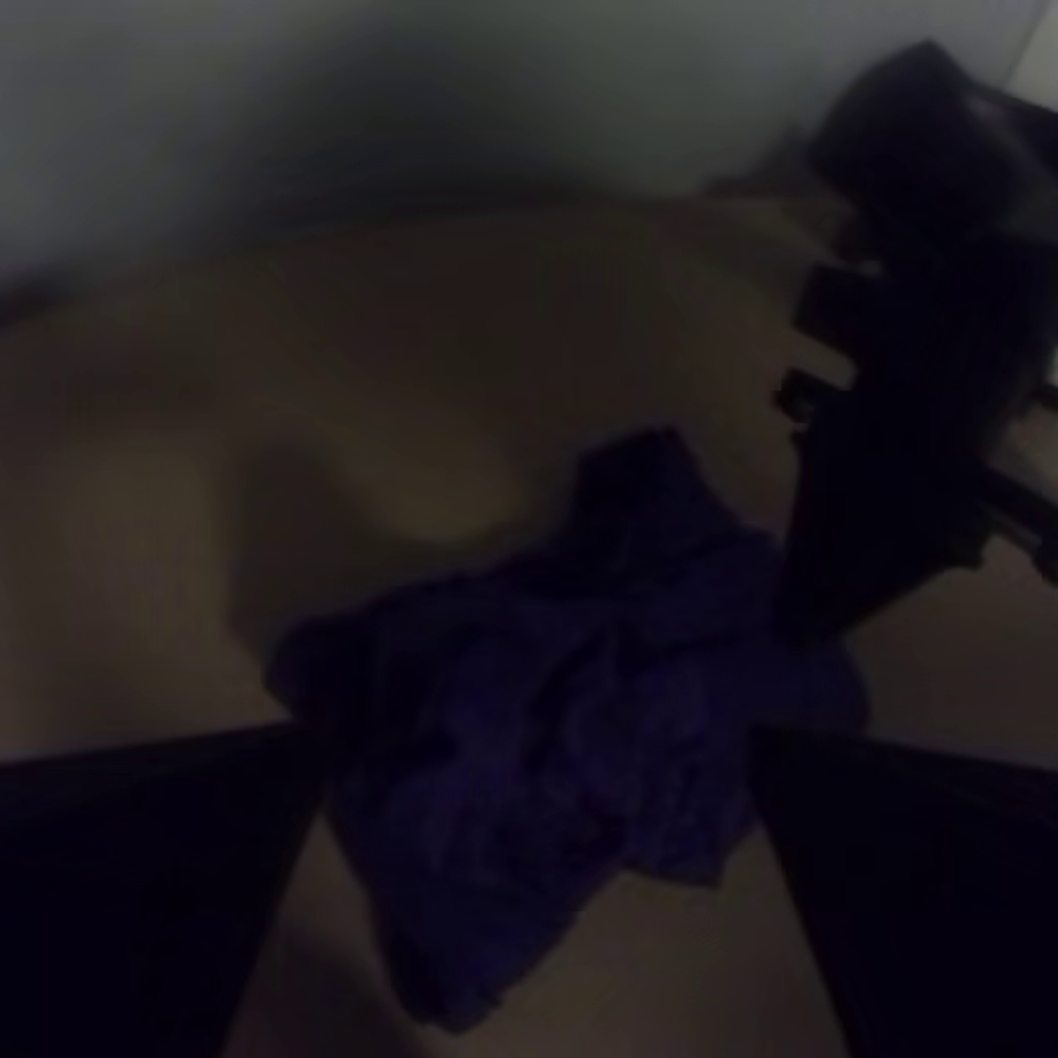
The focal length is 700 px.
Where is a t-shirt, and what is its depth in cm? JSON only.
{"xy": [589, 680], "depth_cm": 31.1}
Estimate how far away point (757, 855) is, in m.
0.333
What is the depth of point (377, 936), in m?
0.284
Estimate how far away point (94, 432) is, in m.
0.396
